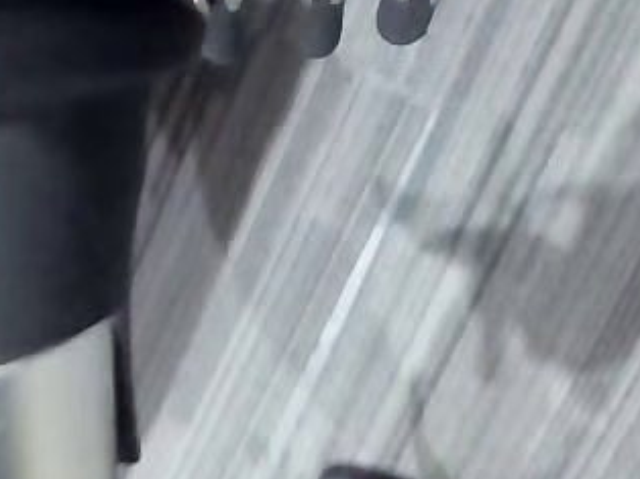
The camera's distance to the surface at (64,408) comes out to ten centimetres.
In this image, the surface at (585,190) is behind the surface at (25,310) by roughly forty-seven centimetres.
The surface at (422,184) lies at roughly fifty-nine centimetres from the camera.
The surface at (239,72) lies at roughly sixty-one centimetres from the camera.
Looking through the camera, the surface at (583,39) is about fifty-three centimetres away.
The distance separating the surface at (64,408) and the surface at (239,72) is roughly fifty-five centimetres.
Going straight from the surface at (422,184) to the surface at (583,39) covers eighteen centimetres.
